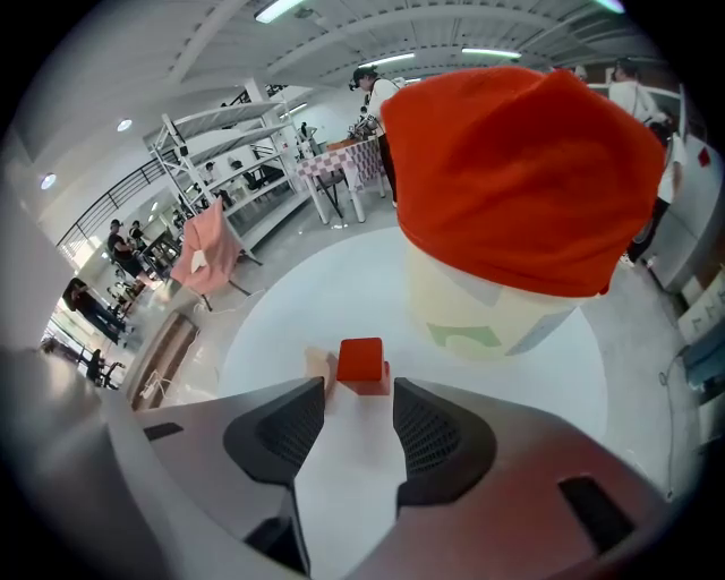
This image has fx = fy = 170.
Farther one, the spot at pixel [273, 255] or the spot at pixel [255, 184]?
The spot at pixel [255, 184].
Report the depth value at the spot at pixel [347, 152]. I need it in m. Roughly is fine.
About 1.2 metres.
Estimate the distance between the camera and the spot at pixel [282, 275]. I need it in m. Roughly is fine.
About 1.5 metres.
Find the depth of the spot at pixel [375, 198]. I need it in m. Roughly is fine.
About 2.1 metres.
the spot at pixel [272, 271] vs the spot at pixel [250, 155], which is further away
The spot at pixel [250, 155].
